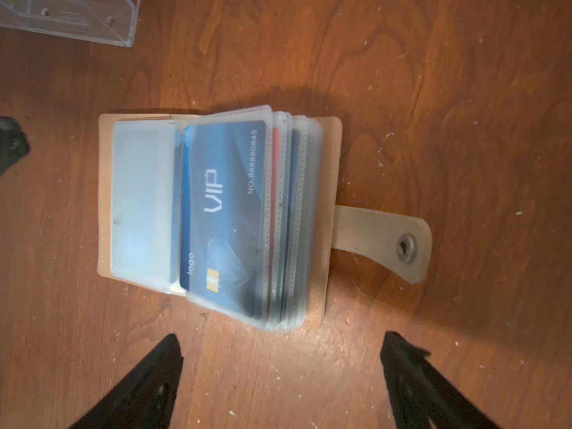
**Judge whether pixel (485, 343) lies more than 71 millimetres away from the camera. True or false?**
true

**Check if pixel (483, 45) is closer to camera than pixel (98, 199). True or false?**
true

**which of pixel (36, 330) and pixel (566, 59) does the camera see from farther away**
Pixel (36, 330).

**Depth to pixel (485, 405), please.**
I'd estimate 120 millimetres.

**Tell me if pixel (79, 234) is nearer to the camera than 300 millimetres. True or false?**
true

